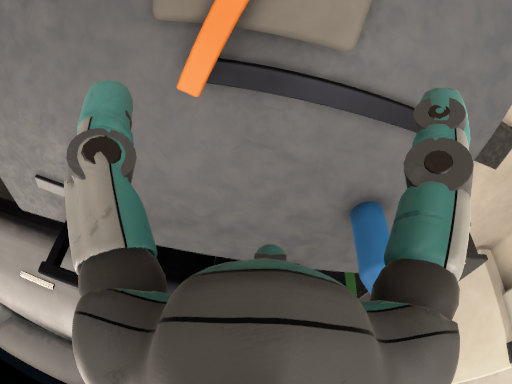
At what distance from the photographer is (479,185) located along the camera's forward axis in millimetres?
1752

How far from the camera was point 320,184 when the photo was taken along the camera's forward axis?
0.454m

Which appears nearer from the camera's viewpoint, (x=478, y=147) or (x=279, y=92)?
(x=279, y=92)

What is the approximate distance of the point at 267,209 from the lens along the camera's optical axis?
514 mm

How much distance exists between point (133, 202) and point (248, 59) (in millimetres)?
288

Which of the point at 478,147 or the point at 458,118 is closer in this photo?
the point at 458,118

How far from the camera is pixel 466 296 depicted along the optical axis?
7.902 feet

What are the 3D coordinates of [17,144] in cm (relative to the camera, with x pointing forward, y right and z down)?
(41.9, -53.8, -10.7)

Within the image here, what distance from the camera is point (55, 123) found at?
0.380 metres

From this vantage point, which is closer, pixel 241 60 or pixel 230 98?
pixel 241 60

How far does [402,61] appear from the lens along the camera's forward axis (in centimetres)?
27.7

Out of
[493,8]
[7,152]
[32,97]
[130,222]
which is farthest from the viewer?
[7,152]

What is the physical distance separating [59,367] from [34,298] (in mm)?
453

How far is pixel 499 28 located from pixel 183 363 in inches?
18.01

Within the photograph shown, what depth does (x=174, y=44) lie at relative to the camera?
0.288 m

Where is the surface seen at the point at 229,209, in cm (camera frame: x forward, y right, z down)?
(52.2, -5.3, 3.5)

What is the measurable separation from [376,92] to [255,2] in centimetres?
19.7

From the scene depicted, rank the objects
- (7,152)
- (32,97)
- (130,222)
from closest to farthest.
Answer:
(130,222), (32,97), (7,152)

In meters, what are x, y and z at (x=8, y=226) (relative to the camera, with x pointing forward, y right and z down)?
(1.328, -1.818, 0.253)

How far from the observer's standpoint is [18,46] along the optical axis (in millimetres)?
261

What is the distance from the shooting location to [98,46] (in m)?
0.283

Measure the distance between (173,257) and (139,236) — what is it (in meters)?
1.369

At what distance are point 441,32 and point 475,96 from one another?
0.125 m
